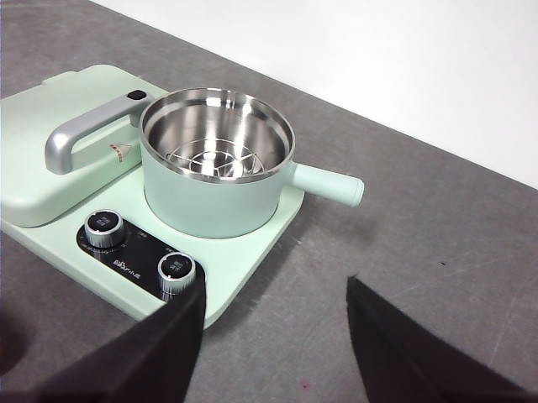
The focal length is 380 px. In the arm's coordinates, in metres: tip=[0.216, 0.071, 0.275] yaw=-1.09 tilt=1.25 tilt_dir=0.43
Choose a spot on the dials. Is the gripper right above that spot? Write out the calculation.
Dials: pixel (141, 247)
Spot straight below the gripper: below the image
Offset right in the image ≈ -0.103 m
Offset up in the image ≈ 0.177 m
Image right, in the arm's axes = (cos(yaw), sin(yaw)) = (cos(-1.09), sin(-1.09)) = (0.462, -0.887)
Image up, in the arm's axes = (-sin(yaw), cos(yaw)) = (0.887, 0.462)
Move = offset right × image right + offset up × image up = -0.103 × (0.462, -0.887) + 0.177 × (0.887, 0.462) = (0.109, 0.173) m
Target = tip + move = (0.216, 0.071) + (0.109, 0.173) = (0.325, 0.244) m
Length of the move = √(0.109² + 0.173²) = 0.204 m
Lined up (within 0.02 m)? 0.204 ≥ 0.02, so no
